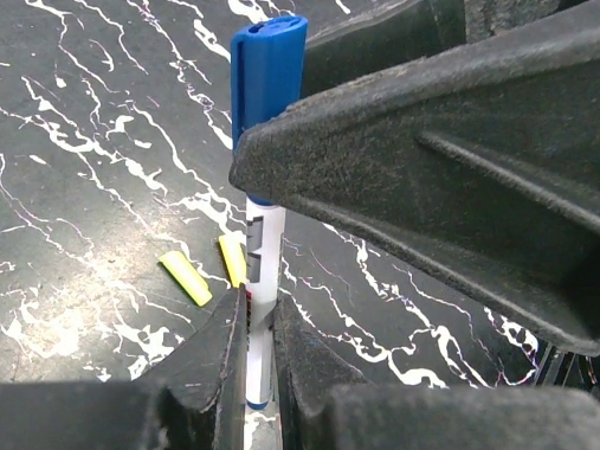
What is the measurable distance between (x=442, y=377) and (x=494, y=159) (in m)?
0.333

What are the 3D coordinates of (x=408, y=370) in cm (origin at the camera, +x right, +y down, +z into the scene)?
(8.5, 11.4, 36.6)

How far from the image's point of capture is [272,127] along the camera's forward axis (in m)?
0.086

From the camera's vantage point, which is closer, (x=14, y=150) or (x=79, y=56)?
(x=14, y=150)

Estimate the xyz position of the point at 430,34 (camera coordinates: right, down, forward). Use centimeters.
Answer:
(3.0, -4.4, 11.1)

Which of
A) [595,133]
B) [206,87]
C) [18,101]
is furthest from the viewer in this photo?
[206,87]

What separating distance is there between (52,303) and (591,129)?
0.278 metres

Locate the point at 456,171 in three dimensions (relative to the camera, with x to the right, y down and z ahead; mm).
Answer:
(28, -10, 87)

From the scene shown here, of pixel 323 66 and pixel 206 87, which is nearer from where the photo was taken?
pixel 323 66

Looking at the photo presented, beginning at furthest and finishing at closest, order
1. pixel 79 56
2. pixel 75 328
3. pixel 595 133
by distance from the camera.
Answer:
pixel 79 56 > pixel 75 328 > pixel 595 133

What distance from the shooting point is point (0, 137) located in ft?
0.922

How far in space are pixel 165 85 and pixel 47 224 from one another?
5.30 inches

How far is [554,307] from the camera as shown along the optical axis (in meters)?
0.097

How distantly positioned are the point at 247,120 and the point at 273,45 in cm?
1.7

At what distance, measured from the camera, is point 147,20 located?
35.4 centimetres

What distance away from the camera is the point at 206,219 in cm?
32.8

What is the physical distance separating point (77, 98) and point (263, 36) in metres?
0.272

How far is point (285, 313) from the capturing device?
124mm

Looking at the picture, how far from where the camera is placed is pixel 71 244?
281 millimetres

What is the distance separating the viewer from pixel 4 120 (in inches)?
11.23

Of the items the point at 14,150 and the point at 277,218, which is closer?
the point at 277,218

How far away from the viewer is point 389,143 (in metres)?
0.085

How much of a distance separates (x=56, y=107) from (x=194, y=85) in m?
0.102
